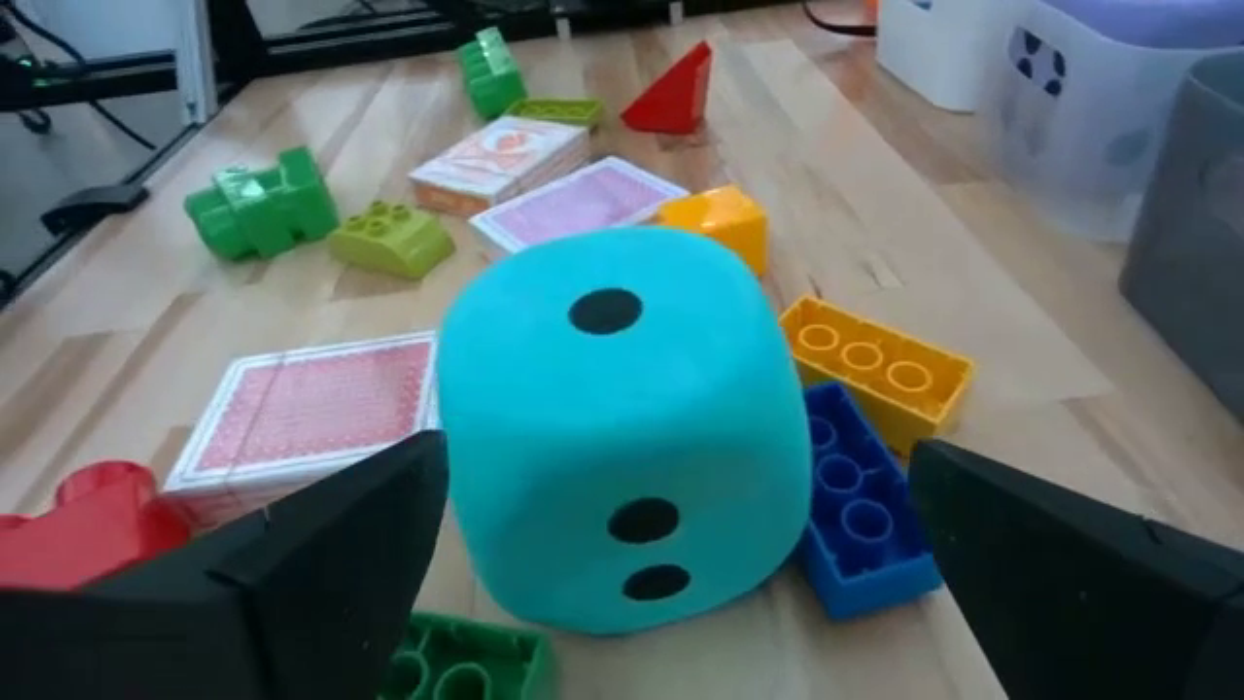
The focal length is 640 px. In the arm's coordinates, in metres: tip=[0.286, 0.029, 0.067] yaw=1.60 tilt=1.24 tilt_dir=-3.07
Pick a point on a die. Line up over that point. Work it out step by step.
Die: pixel (621, 438)
Where the gripper would land: (704, 671)
Offset right in the image ≈ -0.012 m
Offset up in the image ≈ 0.010 m
Image right, in the arm's axes = (cos(yaw), sin(yaw)) = (cos(1.60), sin(1.60)) = (-0.029, 1.000)
Image up, in the arm's axes = (-sin(yaw), cos(yaw)) = (-1.000, -0.029)
Move = offset right × image right + offset up × image up = -0.012 × (-0.029, 1.000) + 0.010 × (-1.000, -0.029) = (-0.010, -0.012) m
Target = tip + move = (0.286, 0.029) + (-0.010, -0.012) = (0.276, 0.017) m
Distance to move = √((-0.010)² + (-0.012)²) = 0.016 m
Lined up before the move (within 0.02 m)? 0.016 < 0.02, so yes
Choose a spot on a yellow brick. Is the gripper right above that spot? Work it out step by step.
Yellow brick: pixel (877, 366)
Where the gripper would land: (704, 671)
Offset right in the image ≈ 0.064 m
Offset up in the image ≈ 0.082 m
Image right, in the arm's axes = (cos(yaw), sin(yaw)) = (cos(1.60), sin(1.60)) = (-0.029, 1.000)
Image up, in the arm's axes = (-sin(yaw), cos(yaw)) = (-1.000, -0.029)
Move = offset right × image right + offset up × image up = 0.064 × (-0.029, 1.000) + 0.082 × (-1.000, -0.029) = (-0.084, 0.062) m
Target = tip + move = (0.286, 0.029) + (-0.084, 0.062) = (0.202, 0.091) m
Distance to move = √((-0.084)² + 0.062²) = 0.104 m
Lined up (within 0.02 m)? 0.104 ≥ 0.02, so no
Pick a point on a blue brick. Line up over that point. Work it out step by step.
Blue brick: pixel (852, 510)
Where the gripper would land: (704, 671)
Offset right in the image ≈ 0.043 m
Offset up in the image ≈ 0.030 m
Image right, in the arm's axes = (cos(yaw), sin(yaw)) = (cos(1.60), sin(1.60)) = (-0.029, 1.000)
Image up, in the arm's axes = (-sin(yaw), cos(yaw)) = (-1.000, -0.029)
Move = offset right × image right + offset up × image up = 0.043 × (-0.029, 1.000) + 0.030 × (-1.000, -0.029) = (-0.031, 0.042) m
Target = tip + move = (0.286, 0.029) + (-0.031, 0.042) = (0.255, 0.071) m
Distance to move = √((-0.031)² + 0.042²) = 0.052 m
Lined up before the move (within 0.02 m)? 0.052 ≥ 0.02, so no
